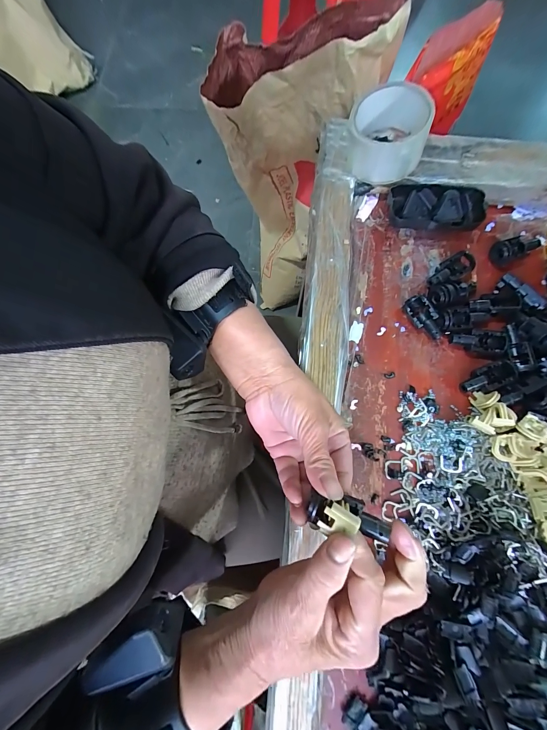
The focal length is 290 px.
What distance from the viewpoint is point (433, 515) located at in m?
0.283

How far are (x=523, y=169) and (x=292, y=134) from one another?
46.8cm

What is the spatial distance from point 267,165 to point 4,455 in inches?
32.44

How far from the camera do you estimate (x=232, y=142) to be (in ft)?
2.100

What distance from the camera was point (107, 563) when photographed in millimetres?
139

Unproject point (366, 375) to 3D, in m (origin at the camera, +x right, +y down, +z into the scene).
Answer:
(0.104, 0.012, 0.322)

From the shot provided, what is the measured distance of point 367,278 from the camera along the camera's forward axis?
1.147ft

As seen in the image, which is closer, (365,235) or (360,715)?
(360,715)

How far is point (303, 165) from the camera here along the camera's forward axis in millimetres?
736

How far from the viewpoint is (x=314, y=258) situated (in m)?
0.336

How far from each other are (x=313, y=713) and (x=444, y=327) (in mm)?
378

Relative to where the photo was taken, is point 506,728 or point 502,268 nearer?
point 506,728

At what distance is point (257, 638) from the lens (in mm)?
170

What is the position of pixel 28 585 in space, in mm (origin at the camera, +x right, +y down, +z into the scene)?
(-98, 88, 115)

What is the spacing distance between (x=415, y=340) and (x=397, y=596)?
24.7cm

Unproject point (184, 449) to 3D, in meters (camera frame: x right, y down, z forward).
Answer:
(-0.081, 0.077, 0.263)

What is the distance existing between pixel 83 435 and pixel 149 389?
4.2 cm

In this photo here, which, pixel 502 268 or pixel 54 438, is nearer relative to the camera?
pixel 54 438

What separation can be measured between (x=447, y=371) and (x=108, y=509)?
0.337 meters

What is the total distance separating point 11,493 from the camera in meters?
0.112

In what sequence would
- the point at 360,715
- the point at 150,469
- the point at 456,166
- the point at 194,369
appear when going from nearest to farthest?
1. the point at 150,469
2. the point at 194,369
3. the point at 360,715
4. the point at 456,166

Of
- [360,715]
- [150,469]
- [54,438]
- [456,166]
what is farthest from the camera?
[456,166]

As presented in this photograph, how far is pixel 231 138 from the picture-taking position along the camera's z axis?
24.59 inches
